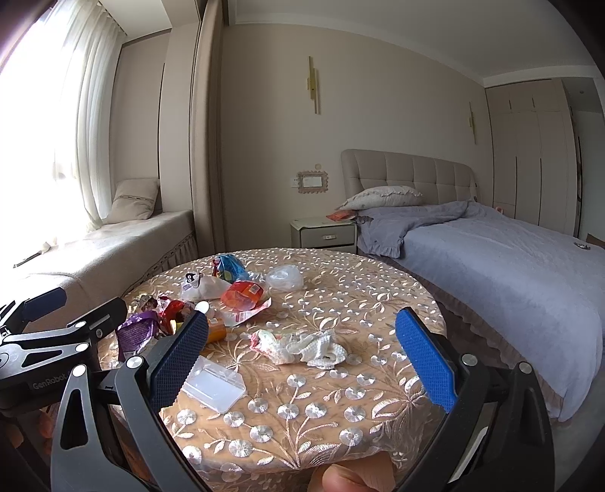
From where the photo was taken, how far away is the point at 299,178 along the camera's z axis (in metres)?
1.974

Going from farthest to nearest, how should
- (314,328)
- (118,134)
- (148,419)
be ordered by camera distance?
(118,134)
(314,328)
(148,419)

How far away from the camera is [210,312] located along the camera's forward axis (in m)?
0.382

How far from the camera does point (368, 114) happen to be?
193.3 cm

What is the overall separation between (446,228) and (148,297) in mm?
1497

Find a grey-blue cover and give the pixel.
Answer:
(510,257)

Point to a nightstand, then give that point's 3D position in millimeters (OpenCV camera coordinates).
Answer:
[323, 234], at (165, -106, 1780)

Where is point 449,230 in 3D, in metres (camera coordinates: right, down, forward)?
(0.886, -0.111, 1.203)

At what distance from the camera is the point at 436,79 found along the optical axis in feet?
6.402

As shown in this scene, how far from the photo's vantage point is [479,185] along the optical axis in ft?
8.084

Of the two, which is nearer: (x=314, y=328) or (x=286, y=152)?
(x=314, y=328)

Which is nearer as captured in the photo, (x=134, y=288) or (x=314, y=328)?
(x=314, y=328)

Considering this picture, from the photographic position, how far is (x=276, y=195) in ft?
6.447

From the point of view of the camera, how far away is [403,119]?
201.4 centimetres

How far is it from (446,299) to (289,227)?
1.456 meters

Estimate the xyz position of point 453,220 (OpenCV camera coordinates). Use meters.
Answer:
(1.182, -0.218, 1.529)

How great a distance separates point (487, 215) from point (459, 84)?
6.320 feet

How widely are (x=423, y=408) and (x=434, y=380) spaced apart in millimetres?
217

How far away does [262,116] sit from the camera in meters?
1.745
